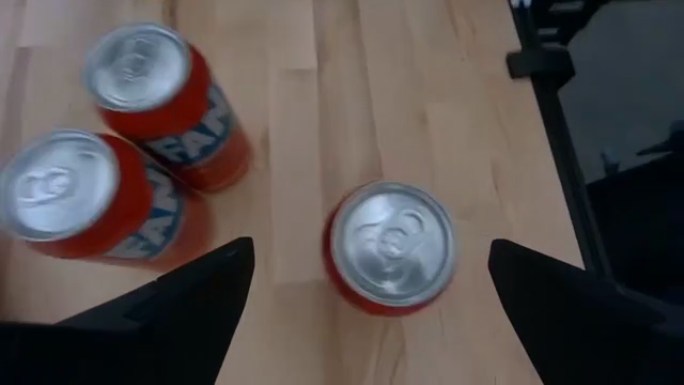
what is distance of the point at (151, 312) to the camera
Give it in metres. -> ~0.060 m.
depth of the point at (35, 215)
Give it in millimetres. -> ~154 mm.
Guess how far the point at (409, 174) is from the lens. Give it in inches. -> ~11.4 in.
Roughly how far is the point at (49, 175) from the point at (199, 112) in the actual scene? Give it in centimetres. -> ~7.4 cm.
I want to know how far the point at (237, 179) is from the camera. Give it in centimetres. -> ~28.2 cm.
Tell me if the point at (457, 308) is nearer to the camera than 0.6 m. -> Yes.
